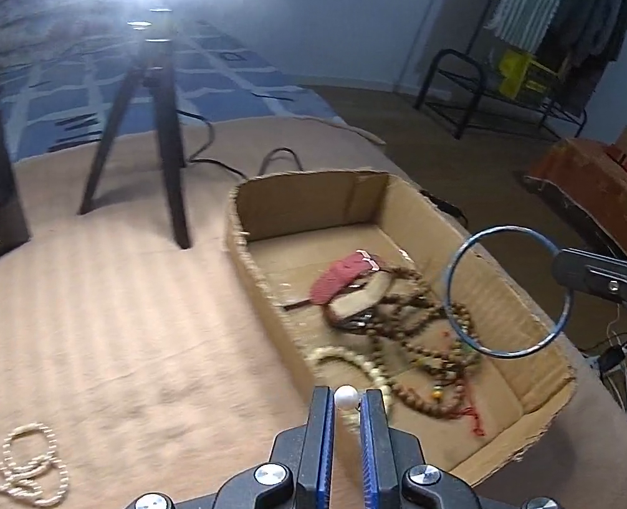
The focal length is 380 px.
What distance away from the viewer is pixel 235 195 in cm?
28.6

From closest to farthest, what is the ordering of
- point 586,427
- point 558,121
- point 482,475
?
point 482,475, point 586,427, point 558,121

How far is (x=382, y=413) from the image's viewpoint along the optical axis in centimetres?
9.9

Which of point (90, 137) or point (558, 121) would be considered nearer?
point (90, 137)

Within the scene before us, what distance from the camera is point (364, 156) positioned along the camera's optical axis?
1.751 feet

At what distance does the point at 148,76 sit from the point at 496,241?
1.087m

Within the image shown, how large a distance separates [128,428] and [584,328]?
3.694ft

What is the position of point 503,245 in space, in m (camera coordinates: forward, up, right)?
(1.091, 0.039, 0.584)

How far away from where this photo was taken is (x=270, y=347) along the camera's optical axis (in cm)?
26.2

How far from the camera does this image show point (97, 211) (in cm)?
33.2

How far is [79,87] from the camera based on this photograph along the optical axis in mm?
589

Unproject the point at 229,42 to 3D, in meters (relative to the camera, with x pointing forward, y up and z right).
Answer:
(0.980, 0.622, -0.250)

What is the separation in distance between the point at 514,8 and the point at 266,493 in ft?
6.783

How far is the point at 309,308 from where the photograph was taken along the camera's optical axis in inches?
11.45

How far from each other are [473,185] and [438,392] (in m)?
1.271

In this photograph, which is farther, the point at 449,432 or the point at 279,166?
the point at 279,166

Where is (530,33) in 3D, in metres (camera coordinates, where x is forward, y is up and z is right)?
(1.545, 1.214, 1.088)

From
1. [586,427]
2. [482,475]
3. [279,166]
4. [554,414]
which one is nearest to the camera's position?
[482,475]

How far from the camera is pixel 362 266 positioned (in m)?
0.252

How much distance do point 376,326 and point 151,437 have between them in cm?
18.1

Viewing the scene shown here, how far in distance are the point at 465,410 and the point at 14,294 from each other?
363mm

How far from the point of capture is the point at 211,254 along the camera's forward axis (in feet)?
1.054

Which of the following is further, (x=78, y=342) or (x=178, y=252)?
(x=178, y=252)
